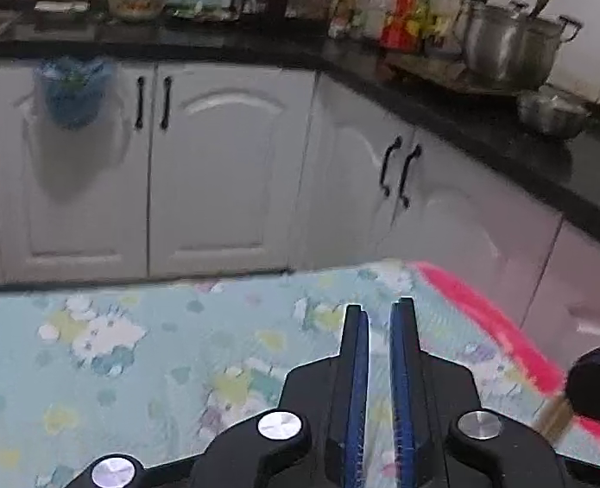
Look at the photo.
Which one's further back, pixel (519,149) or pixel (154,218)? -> Pixel (154,218) is the more distant one.
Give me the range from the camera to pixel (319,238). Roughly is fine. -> 1.4 m.
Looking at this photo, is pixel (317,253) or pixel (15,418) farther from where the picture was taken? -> Farther: pixel (317,253)
